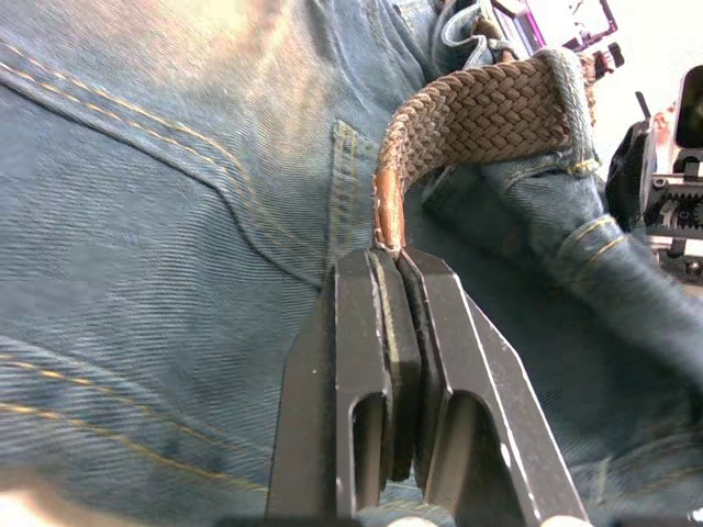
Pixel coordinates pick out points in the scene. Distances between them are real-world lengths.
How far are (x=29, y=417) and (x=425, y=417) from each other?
0.063 m

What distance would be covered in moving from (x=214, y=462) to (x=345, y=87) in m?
0.161

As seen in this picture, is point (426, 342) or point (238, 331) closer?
point (426, 342)

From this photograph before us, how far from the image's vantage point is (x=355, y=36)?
0.217 m

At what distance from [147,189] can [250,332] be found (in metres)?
0.042

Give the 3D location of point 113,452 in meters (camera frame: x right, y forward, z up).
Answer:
(-0.042, 0.076, -0.033)

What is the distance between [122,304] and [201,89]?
0.071 meters

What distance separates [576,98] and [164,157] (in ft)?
0.344

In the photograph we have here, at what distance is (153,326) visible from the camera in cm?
8.9

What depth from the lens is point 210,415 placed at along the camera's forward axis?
0.302 feet

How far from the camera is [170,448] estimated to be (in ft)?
0.275

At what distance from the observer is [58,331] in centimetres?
7.7

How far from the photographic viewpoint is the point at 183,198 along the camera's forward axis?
0.106 meters

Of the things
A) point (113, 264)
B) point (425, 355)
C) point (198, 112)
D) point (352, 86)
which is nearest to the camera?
point (425, 355)

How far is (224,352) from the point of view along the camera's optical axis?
0.328ft

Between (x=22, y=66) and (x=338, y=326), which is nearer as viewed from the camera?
(x=338, y=326)

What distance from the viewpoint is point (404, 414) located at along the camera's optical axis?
0.211ft

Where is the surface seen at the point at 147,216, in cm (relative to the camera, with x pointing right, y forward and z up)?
(-4.6, 9.9, 1.1)

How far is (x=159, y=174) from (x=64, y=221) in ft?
0.084

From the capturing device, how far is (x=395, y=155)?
10.6cm

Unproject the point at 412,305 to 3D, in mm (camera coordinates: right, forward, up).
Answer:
(10, 71, -7)

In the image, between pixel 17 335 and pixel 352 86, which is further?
pixel 352 86

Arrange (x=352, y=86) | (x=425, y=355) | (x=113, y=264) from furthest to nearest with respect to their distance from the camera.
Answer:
(x=352, y=86) → (x=113, y=264) → (x=425, y=355)
